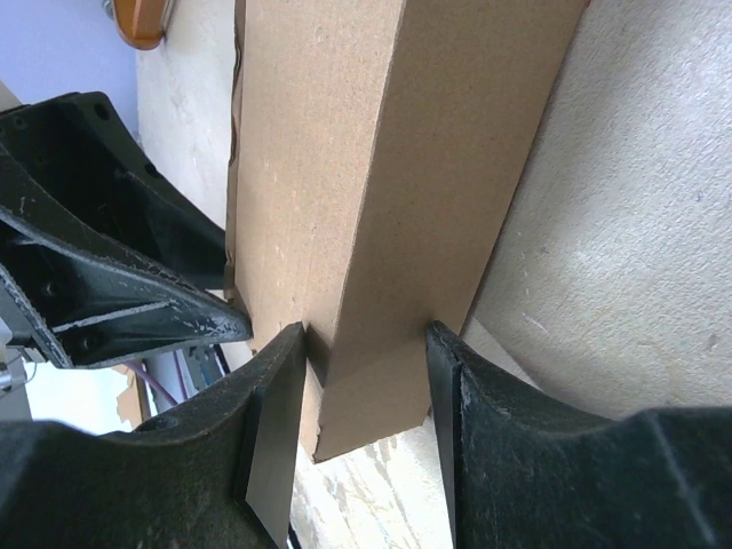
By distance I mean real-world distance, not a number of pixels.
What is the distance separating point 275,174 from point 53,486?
0.125 metres

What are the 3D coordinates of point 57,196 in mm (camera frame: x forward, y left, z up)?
(195, 139, 37)

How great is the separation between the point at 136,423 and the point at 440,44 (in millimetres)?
1120

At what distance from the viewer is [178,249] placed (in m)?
0.220

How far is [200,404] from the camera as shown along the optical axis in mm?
82

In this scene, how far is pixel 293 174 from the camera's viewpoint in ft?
0.446

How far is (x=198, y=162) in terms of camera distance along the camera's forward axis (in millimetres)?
422

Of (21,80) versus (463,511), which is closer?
(463,511)

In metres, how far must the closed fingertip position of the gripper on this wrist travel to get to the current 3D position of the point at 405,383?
0.024

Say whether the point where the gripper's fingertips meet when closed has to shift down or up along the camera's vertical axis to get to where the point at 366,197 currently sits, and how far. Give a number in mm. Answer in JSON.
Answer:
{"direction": "up", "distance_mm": 35}

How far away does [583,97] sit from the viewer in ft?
0.370

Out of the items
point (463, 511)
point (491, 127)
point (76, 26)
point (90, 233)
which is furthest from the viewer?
point (76, 26)

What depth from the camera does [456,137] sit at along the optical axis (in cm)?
10.8

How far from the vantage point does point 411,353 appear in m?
0.147

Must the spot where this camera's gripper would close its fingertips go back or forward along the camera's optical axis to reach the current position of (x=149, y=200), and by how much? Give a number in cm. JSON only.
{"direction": "forward", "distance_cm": 6.0}

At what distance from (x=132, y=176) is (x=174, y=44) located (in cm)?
29.7

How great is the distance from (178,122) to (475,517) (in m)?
0.486

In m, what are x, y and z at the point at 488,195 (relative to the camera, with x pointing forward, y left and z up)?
(0.125, -0.032, 0.024)

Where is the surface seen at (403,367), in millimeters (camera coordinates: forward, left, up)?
(149, -10, -29)

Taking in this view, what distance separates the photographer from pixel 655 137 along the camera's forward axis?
0.101 m

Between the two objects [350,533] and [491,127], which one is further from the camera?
[350,533]

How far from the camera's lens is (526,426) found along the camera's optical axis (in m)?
0.060

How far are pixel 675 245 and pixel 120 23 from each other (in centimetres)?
51.6

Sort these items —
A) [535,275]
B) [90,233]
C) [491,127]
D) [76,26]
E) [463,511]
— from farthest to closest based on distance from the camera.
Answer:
[76,26] → [90,233] → [535,275] → [491,127] → [463,511]

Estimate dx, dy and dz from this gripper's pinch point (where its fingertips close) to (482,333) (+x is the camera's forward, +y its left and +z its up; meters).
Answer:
(0.006, -0.039, -0.002)

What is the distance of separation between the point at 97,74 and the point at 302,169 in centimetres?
65.7

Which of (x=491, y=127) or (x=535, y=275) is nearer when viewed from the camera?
(x=491, y=127)
